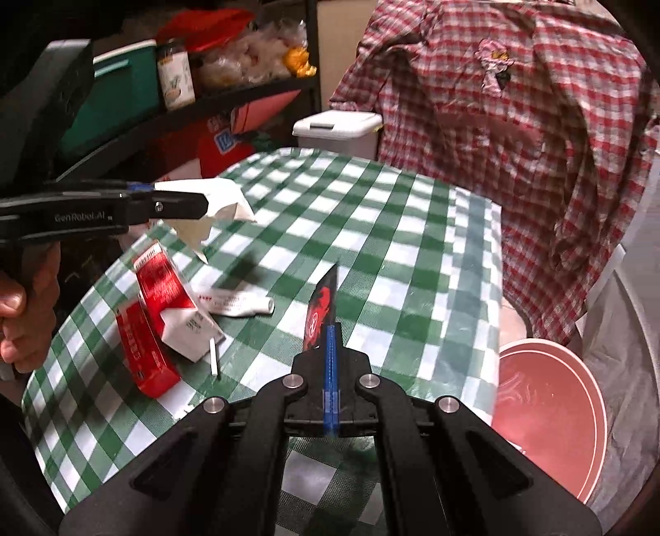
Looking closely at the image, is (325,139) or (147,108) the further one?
(325,139)

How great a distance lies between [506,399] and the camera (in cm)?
27.5

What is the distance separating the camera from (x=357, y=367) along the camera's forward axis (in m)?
0.091

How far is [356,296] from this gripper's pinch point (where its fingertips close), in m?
0.103

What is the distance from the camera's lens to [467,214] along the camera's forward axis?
318 mm

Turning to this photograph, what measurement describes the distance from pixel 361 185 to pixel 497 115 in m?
0.405

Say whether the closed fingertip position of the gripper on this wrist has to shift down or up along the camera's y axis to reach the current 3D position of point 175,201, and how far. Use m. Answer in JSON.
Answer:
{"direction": "up", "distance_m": 0.078}

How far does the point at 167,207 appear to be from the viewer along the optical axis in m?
0.125

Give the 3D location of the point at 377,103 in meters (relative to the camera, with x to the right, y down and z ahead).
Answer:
(0.140, -0.496, 0.624)

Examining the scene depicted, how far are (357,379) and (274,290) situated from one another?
16.9cm

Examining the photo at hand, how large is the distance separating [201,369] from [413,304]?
19.2 cm

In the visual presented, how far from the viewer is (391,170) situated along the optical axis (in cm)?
40.7

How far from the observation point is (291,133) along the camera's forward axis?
0.795 metres

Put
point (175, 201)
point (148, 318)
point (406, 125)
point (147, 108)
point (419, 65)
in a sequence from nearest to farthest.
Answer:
point (175, 201), point (148, 318), point (147, 108), point (419, 65), point (406, 125)

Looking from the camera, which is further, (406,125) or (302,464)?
(406,125)

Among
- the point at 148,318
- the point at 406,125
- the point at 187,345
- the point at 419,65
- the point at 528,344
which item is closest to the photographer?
the point at 187,345

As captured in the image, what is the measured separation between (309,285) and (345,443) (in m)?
0.144

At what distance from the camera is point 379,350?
190 mm

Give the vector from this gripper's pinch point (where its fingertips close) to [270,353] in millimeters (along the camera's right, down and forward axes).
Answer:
(-48, 30, 62)

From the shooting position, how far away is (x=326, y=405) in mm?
72

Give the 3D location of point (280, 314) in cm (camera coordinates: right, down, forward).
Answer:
(-4.4, 3.9, 21.8)

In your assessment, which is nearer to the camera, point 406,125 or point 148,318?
point 148,318

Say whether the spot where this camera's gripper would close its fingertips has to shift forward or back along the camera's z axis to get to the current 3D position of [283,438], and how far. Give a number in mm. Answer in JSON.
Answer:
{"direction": "back", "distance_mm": 70}

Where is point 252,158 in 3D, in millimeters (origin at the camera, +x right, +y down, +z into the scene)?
(-159, -232, 469)

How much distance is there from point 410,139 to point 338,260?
60.1cm

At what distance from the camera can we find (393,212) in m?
0.320

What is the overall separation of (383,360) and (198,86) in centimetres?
67.8
